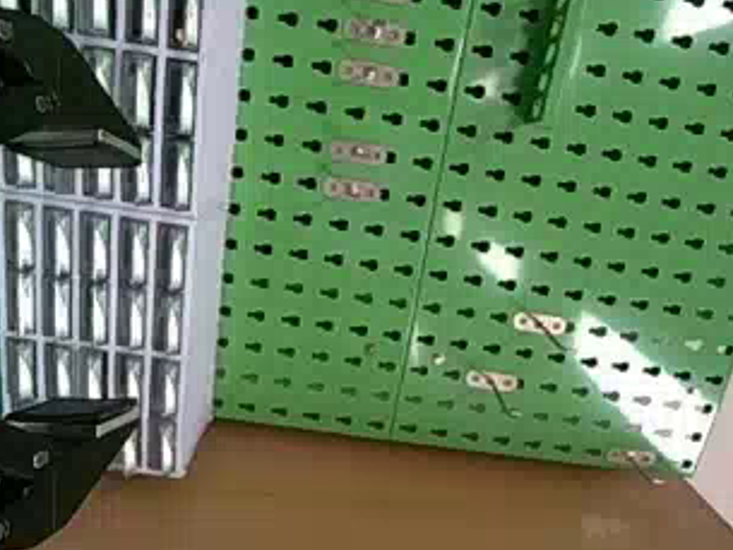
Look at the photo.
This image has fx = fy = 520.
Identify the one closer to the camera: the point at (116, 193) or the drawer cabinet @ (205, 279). the point at (116, 193)
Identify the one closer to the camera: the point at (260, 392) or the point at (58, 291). the point at (58, 291)
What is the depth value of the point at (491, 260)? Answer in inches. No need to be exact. about 34 in
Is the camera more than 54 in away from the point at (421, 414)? no
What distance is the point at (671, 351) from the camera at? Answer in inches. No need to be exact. about 36 in
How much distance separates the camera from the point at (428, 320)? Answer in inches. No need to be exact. about 36 in
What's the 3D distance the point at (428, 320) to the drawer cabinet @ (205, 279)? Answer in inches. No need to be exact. about 15 in
